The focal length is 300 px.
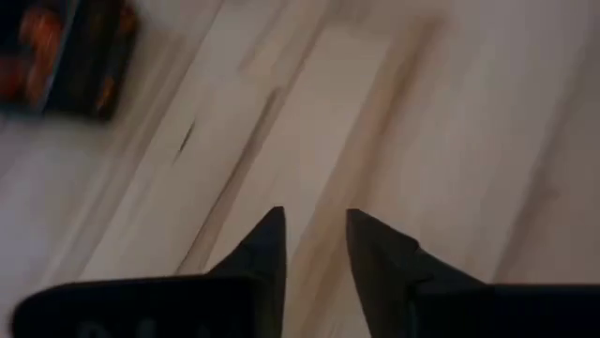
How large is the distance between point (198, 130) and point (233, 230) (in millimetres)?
65

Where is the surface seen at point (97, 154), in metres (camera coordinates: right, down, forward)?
(-0.129, -0.011, 0.191)

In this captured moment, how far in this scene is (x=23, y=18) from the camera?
8.29 inches

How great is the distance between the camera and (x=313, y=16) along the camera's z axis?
0.187m

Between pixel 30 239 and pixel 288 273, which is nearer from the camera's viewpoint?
pixel 288 273

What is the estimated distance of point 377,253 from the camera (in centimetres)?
7.5

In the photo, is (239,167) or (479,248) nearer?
(479,248)

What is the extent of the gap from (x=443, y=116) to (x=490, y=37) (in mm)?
54

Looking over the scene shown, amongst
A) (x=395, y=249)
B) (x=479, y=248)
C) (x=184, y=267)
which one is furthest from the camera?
(x=184, y=267)

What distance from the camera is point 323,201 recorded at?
164mm

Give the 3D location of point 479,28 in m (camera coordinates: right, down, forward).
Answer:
(0.100, -0.081, 0.169)

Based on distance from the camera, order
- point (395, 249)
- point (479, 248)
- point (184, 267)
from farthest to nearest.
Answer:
point (184, 267) → point (479, 248) → point (395, 249)

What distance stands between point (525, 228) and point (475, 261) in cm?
2.9

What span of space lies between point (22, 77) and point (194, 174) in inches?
5.55

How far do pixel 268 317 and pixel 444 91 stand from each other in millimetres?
151

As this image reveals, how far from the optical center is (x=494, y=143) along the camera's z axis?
0.512 feet

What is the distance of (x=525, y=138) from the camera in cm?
15.4

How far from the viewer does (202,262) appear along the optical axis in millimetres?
167

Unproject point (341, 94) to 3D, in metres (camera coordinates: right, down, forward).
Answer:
(0.023, -0.045, 0.174)

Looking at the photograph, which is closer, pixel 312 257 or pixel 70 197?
pixel 312 257

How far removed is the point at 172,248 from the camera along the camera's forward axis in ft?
0.563

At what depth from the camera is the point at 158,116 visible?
0.622 ft

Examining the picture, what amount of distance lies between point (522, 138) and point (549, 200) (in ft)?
0.108
